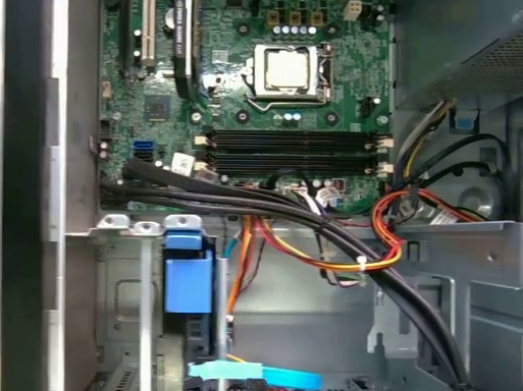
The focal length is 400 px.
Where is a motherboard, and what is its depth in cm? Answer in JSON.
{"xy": [234, 86], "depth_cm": 33.8}
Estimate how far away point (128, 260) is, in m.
0.350
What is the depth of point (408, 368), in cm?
30.9
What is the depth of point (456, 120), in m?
0.347
